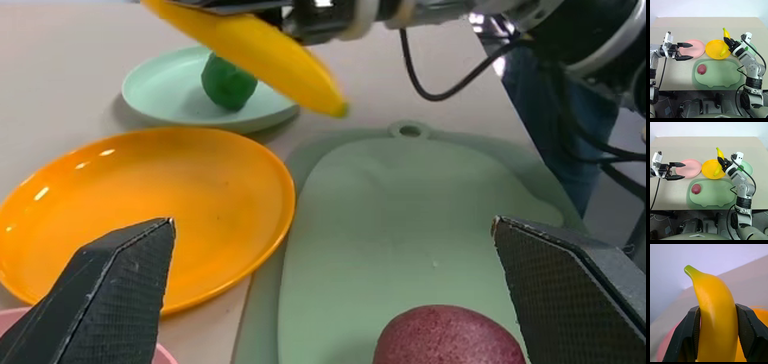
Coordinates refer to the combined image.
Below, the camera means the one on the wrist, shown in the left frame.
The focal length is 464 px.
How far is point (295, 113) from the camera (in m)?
0.44
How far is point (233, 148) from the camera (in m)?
0.37
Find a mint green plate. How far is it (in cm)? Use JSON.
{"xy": [168, 97], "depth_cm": 47.1}
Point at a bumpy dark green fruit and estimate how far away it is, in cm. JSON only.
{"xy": [229, 80], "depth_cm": 41.8}
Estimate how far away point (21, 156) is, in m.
0.39
